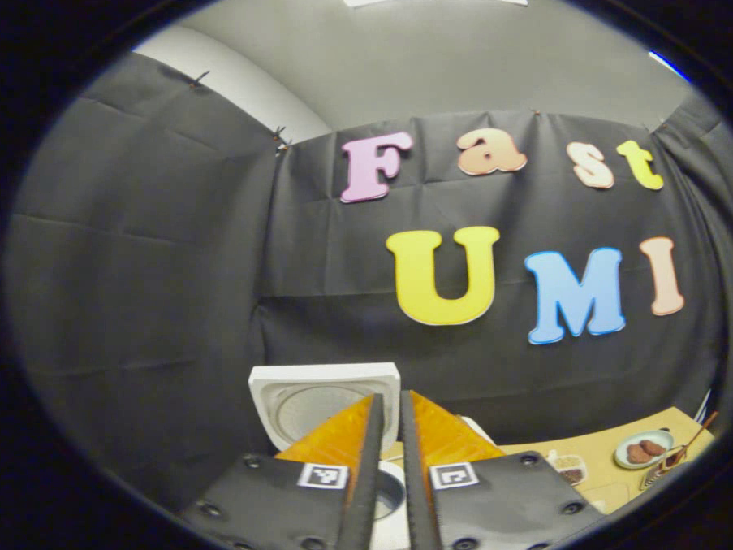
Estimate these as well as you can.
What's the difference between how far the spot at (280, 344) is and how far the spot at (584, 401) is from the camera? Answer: 0.395 metres
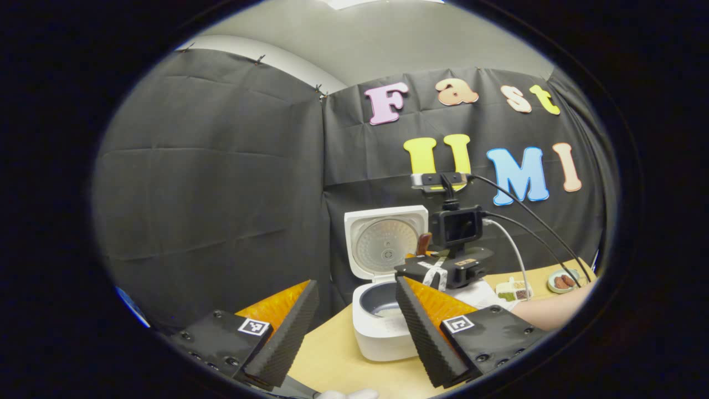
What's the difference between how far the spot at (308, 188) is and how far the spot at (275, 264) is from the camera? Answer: 0.248 metres
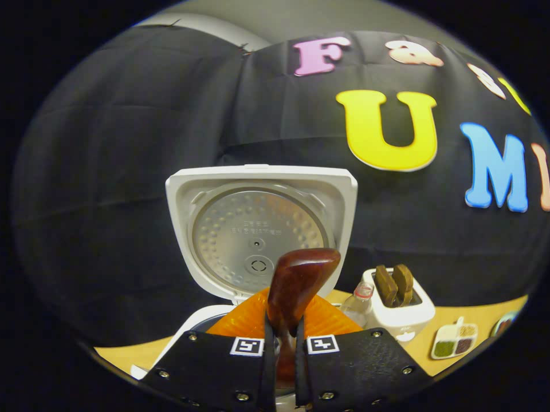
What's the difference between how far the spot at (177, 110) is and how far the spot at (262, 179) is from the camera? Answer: 0.496 metres
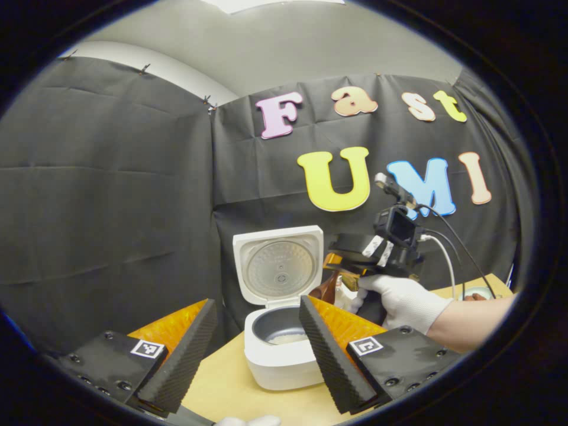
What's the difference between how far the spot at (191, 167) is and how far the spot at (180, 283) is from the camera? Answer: 0.187 metres
